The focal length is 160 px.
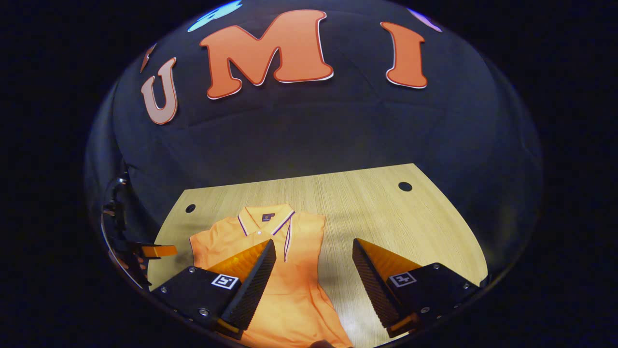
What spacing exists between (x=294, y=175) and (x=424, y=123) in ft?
1.780

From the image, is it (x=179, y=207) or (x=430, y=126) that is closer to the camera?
(x=430, y=126)

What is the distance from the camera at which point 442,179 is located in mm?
511

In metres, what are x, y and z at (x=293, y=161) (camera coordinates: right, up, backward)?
(-0.058, 0.066, -0.529)

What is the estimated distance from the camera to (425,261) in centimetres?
23.1

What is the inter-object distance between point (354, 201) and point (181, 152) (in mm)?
668

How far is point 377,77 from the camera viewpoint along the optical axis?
30.8 centimetres

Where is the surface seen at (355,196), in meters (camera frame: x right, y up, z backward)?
(0.143, -0.067, -0.467)

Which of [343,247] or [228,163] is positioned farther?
[228,163]

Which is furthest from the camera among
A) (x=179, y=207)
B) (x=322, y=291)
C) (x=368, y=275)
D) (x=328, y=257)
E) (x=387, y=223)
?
(x=179, y=207)

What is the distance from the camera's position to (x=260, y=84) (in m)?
0.320

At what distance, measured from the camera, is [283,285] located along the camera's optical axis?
0.783ft

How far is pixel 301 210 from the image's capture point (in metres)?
0.447

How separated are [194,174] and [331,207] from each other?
57.4 cm

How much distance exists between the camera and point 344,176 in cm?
56.3

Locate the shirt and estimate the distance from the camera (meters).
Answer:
(294,285), 0.241 meters

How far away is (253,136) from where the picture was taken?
0.443m

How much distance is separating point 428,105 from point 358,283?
24.23 inches
